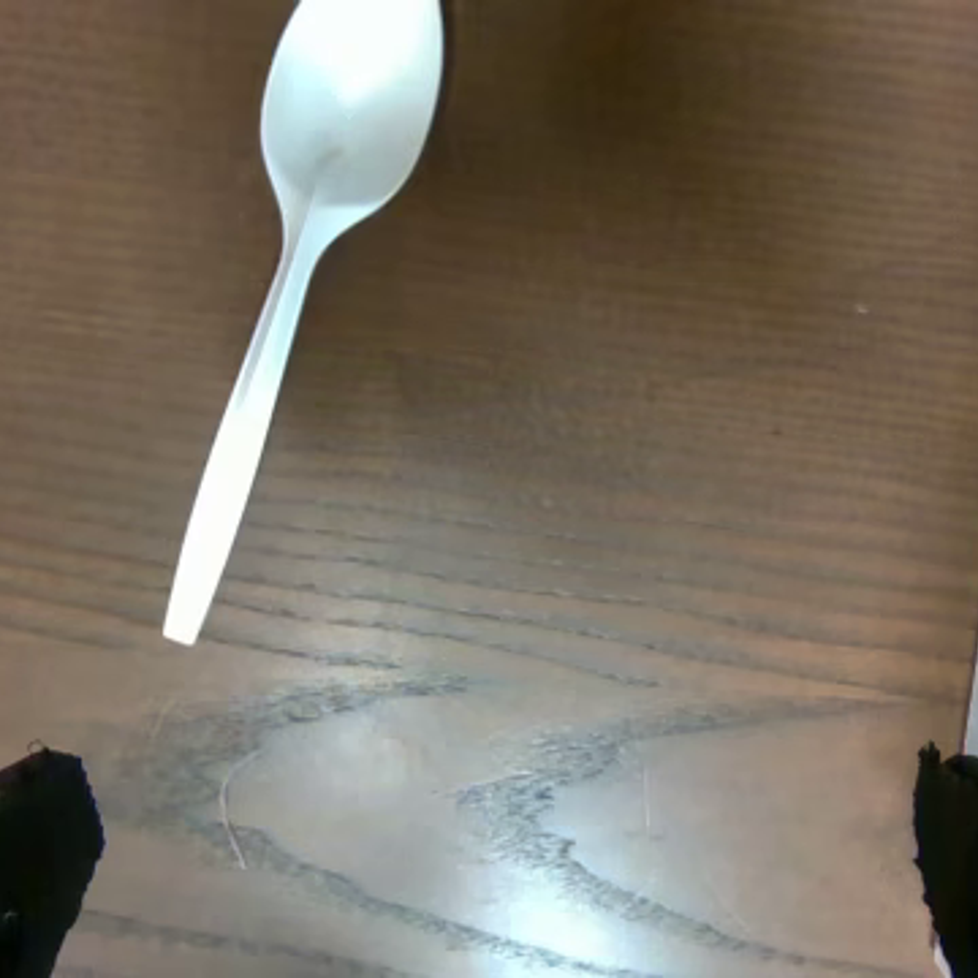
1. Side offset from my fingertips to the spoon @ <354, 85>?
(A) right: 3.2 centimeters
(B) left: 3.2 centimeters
B
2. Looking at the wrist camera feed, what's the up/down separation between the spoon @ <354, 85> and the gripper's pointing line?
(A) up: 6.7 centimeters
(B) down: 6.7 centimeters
A
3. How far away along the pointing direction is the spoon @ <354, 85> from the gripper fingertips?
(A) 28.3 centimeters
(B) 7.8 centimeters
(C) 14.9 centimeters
C
